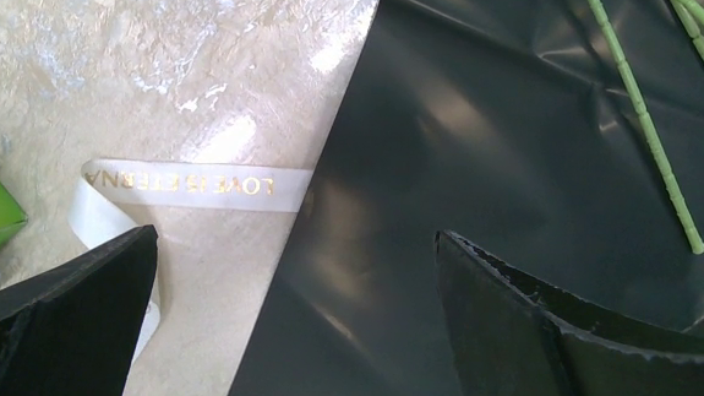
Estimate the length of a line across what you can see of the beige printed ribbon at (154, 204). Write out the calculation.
True size: about 12.0 cm
Edges: (72, 204), (300, 204)
Apparent size = 300 - 72 = 228 px
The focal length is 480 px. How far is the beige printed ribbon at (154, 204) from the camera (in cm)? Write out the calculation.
Distance = focal length * true size / apparent size = 480 * 12.0 / 228 = 25.3 cm
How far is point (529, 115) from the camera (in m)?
0.259
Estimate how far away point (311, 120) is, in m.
0.265
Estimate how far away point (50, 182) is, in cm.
27.2
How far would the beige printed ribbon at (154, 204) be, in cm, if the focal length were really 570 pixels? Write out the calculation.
Distance = focal length * true size / apparent size = 570 * 12.0 / 228 = 30.0 cm
